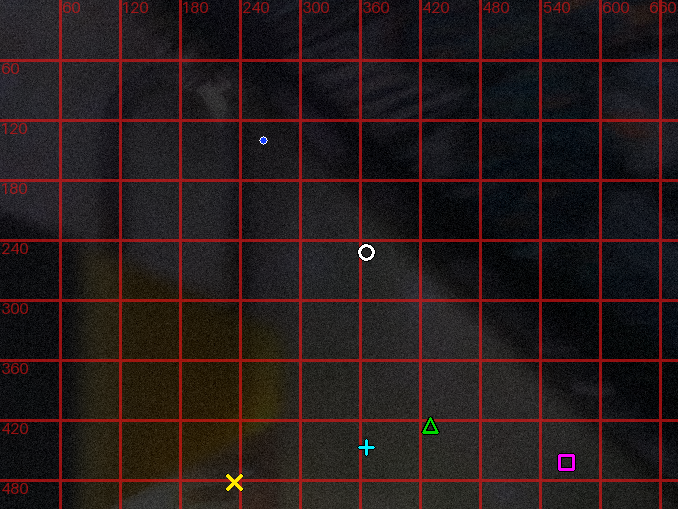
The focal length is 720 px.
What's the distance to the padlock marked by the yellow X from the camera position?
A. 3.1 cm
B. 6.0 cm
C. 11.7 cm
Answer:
C. 11.7 cm
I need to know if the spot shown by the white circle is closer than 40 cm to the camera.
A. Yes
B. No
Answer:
A. Yes
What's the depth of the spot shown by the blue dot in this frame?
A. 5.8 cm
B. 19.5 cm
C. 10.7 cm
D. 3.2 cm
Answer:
B. 19.5 cm
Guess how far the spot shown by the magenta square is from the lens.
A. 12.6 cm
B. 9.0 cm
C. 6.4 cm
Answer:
A. 12.6 cm
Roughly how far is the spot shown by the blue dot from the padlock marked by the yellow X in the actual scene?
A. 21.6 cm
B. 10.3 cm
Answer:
B. 10.3 cm
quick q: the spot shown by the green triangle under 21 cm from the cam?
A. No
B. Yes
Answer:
B. Yes
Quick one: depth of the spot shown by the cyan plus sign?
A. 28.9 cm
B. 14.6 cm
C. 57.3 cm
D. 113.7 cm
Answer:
B. 14.6 cm
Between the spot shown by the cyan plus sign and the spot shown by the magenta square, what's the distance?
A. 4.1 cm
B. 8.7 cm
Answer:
A. 4.1 cm
